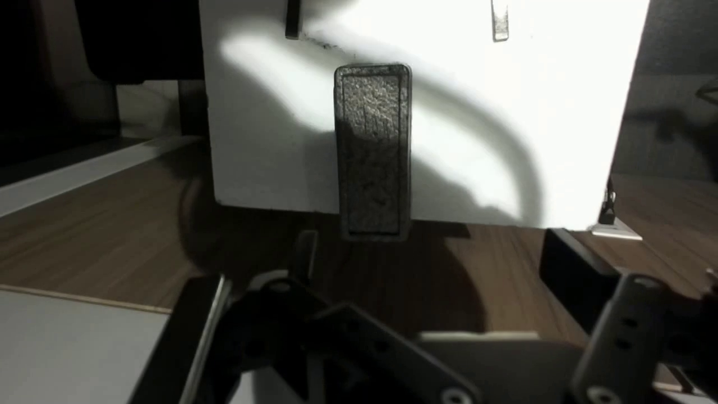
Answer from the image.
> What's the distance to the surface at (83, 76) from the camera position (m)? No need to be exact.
Approximately 1.32 meters.
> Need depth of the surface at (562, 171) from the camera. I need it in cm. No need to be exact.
Somewhere near 30 centimeters.
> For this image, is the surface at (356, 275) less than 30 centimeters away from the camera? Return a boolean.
false
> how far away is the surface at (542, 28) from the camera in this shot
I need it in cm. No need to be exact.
It's 27 centimeters away.
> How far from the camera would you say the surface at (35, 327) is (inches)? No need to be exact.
It's about 17 inches away.
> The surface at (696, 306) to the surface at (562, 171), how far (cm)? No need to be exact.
Looks like 20 centimeters.
